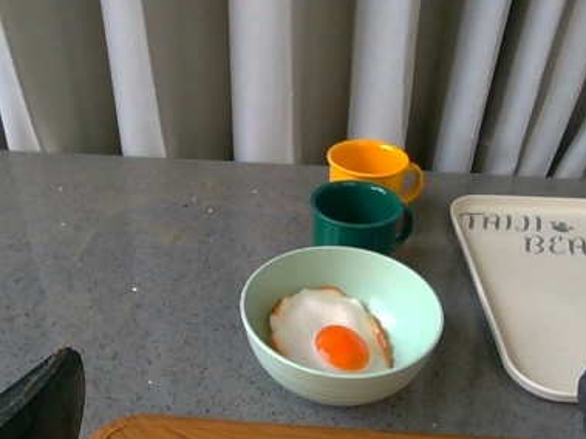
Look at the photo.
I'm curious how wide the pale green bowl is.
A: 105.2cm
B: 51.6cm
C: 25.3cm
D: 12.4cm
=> D: 12.4cm
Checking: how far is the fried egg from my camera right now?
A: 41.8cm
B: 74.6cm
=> A: 41.8cm
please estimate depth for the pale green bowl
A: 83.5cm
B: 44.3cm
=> B: 44.3cm
